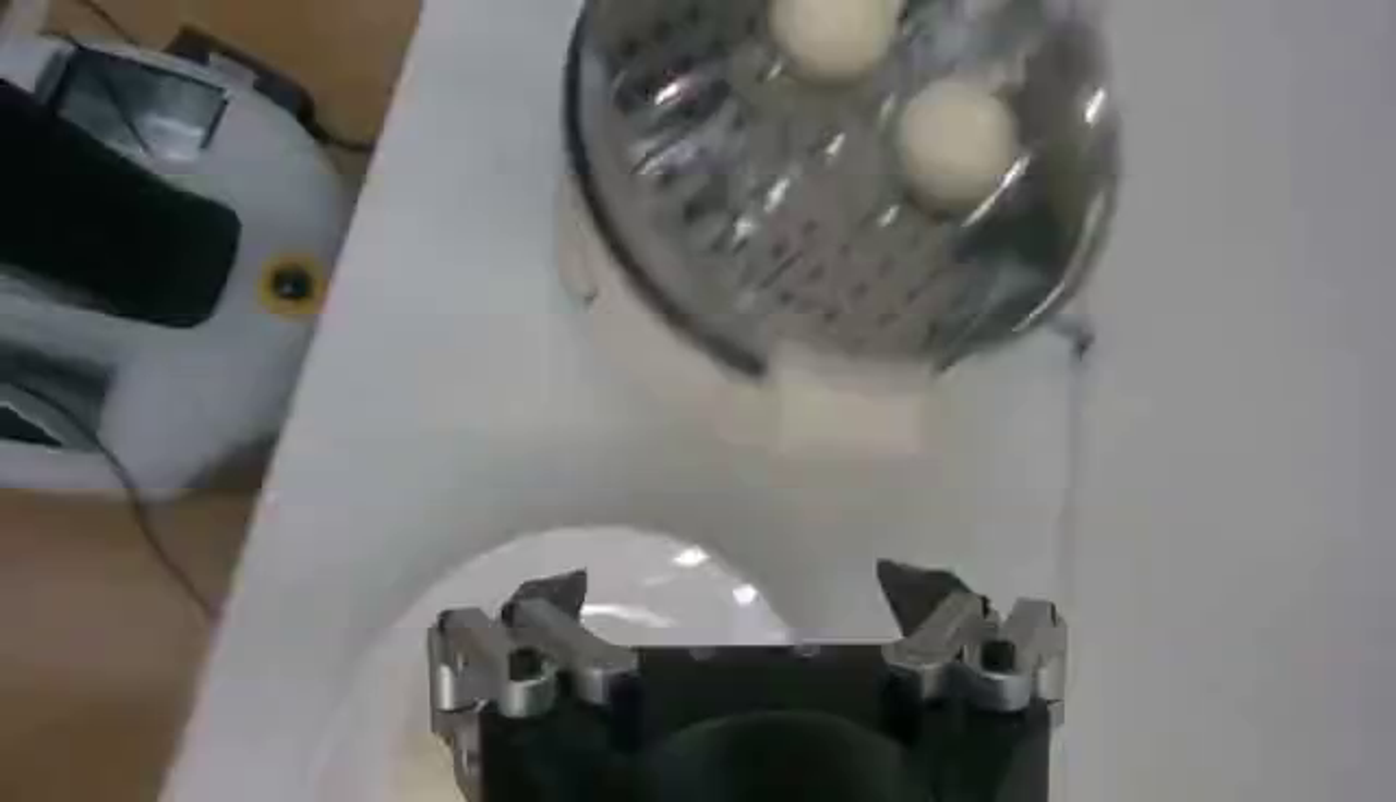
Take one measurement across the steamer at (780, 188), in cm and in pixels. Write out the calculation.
Actual size ≈ 28.3 cm
Opposite edges: (581, 188), (1117, 188)
Apparent size = 1117 - 581 = 536 px
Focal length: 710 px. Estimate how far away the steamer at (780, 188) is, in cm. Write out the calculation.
Depth = focal length × actual size / apparent size = 710 × 28.3 / 536 = 37.5 cm
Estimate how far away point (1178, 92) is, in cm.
59.8
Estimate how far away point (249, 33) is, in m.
1.159
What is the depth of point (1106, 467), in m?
0.594
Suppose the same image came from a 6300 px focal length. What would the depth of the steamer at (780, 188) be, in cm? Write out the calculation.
Depth = focal length × actual size / apparent size = 6300 × 28.3 / 536 = 332.6 cm
